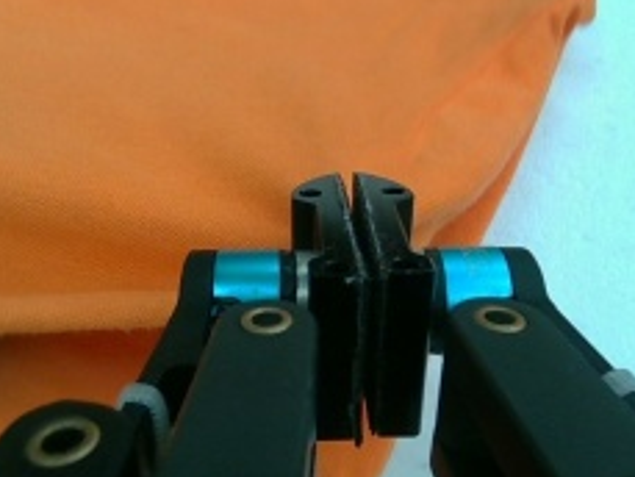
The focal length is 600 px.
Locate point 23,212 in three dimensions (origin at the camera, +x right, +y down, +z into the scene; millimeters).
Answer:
(-76, -7, 154)

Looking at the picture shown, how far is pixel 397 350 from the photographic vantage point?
8.7 cm

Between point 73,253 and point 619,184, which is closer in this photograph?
point 73,253

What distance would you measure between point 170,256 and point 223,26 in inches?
4.57

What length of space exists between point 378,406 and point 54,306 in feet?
0.279

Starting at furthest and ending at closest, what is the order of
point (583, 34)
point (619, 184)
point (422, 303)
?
point (583, 34) → point (619, 184) → point (422, 303)

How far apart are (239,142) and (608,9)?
0.197 meters

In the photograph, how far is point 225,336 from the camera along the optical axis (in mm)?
72

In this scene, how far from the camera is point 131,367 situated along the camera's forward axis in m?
0.151

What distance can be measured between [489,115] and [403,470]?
0.133 m

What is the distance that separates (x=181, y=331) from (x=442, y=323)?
3.7 centimetres

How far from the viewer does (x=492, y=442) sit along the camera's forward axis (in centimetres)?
6.6

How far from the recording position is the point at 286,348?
0.071 meters

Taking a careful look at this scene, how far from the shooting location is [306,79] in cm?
22.6

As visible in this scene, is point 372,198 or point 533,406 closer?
point 533,406

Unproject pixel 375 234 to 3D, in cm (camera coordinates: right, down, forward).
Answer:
(0.9, -0.1, 9.3)

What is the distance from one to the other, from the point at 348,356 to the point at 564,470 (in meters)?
0.039

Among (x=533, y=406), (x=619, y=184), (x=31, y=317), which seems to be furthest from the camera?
(x=619, y=184)

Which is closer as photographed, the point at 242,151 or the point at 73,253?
the point at 73,253

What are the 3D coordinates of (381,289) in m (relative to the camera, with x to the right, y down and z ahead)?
(0.009, 0.007, 0.084)

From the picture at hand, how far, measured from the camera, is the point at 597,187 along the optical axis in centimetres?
21.6

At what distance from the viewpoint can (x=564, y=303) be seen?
0.606 feet

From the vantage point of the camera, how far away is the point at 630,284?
191mm
